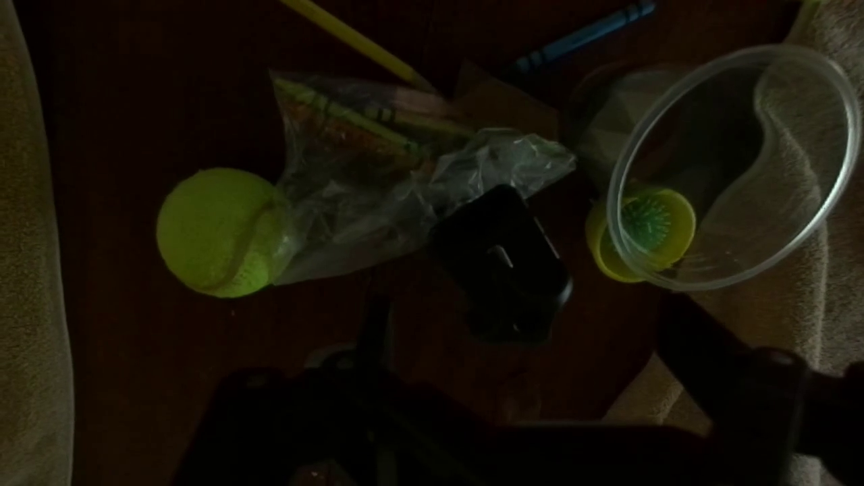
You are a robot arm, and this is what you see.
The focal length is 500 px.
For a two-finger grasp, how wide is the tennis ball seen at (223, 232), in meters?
0.06 m

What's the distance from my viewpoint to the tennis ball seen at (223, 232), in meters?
0.22 m

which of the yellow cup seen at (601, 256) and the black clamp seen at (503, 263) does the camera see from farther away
The yellow cup

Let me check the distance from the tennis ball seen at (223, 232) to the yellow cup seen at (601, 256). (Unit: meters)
0.20 m

